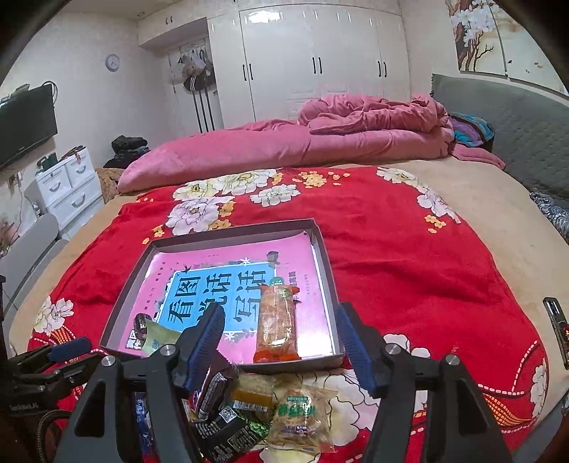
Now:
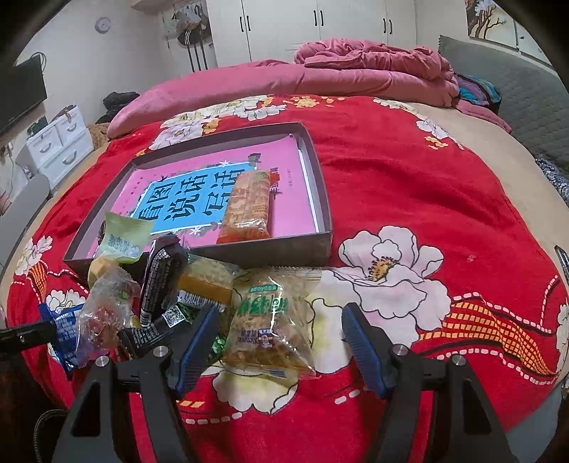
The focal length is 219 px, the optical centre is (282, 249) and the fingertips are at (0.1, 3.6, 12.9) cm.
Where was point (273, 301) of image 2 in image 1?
[305, 408]
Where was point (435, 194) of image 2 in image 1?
[435, 289]
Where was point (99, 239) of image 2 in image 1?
[137, 333]
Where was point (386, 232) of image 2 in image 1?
[391, 340]
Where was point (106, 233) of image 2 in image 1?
[149, 336]
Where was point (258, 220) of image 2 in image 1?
[288, 340]
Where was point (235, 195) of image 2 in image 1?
[265, 312]
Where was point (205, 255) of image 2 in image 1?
[248, 370]
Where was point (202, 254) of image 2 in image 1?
[245, 369]
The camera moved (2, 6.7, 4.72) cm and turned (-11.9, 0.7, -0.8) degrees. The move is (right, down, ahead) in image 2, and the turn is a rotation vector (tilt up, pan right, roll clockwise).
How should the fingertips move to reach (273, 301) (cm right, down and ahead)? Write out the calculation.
Same point in image 1: (305, 408)
Lens distortion: too large to triangulate
Depth by eye ≈ 11.8 cm
Right of the camera = (x - centre x) * depth / focal length = (273 - 282) * 11.8 / 219 = -0.5 cm
Down from the camera = (y - centre y) * depth / focal length = (301 - 249) * 11.8 / 219 = 2.8 cm
From the fingertips = (right, down, depth) - fingertips = (-0.5, 2.8, 11.8) - (0.1, 3.6, 12.9) = (-0.6, -0.8, -1.1) cm
Between the fingers? maybe
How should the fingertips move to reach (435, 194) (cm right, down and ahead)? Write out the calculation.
Same point in image 1: (435, 289)
Lens distortion: too large to triangulate
Depth by eye ≈ 20.3 cm
Right of the camera ≈ 17.8 cm
Down from the camera ≈ -6.3 cm
From the fingertips = (right, down, depth) - fingertips = (17.8, -6.3, 20.3) - (0.1, 3.6, 12.9) = (17.7, -9.9, 7.4) cm
Between the fingers? no
